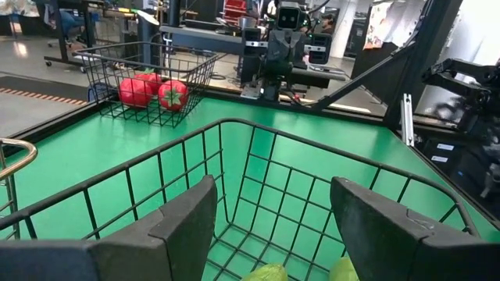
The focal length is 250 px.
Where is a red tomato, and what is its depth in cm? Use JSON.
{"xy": [173, 93], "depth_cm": 57.4}
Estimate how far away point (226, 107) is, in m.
0.711
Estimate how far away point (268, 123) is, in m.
0.645
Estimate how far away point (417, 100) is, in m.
0.735
